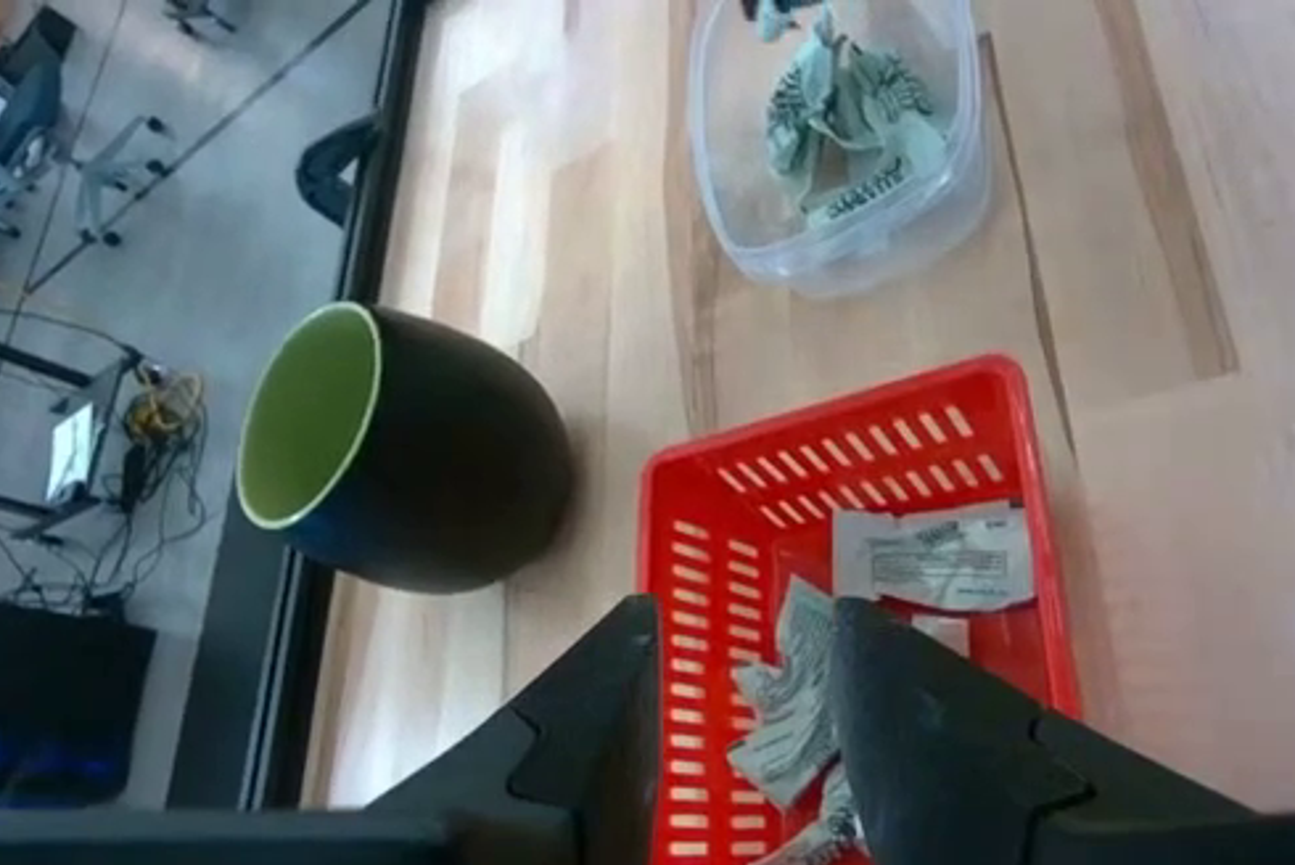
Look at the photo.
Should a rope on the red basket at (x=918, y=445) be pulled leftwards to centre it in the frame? yes
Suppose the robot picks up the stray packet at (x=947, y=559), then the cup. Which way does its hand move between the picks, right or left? left
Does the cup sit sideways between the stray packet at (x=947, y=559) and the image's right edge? no
